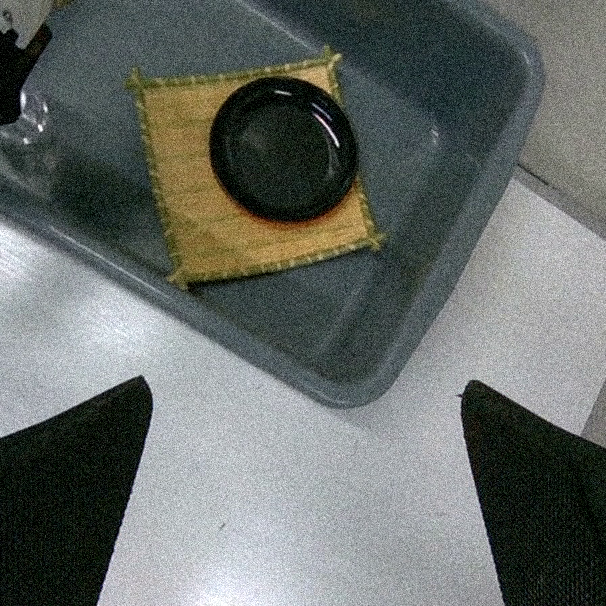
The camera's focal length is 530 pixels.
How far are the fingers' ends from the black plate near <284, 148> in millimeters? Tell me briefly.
448 millimeters from the fingertips.
